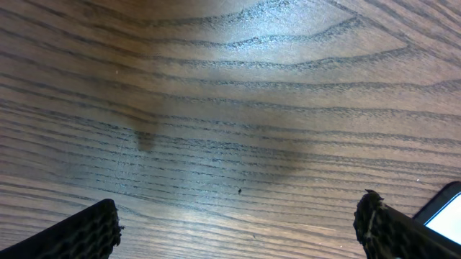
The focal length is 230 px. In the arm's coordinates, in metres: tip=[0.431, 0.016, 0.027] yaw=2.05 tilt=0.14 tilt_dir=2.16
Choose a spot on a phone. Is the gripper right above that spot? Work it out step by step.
Phone: pixel (439, 215)
Going straight down, the gripper lands at: (220, 166)
Offset right in the image ≈ 0.151 m
Offset up in the image ≈ -0.049 m
Image right, in the arm's axes = (cos(yaw), sin(yaw)) = (cos(2.05), sin(2.05)) = (-0.461, 0.887)
Image up, in the arm's axes = (-sin(yaw), cos(yaw)) = (-0.887, -0.461)
Move = offset right * image right + offset up * image up = 0.151 * (-0.461, 0.887) + (-0.049) * (-0.887, -0.461) = (-0.026, 0.157) m
Goal = tip + move = (0.431, 0.016) + (-0.026, 0.157) = (0.405, 0.173) m
Length of the move = sqrt((-0.026)^2 + 0.157^2) = 0.159 m
Lined up (within 0.02 m)? 0.159 >= 0.02, so no
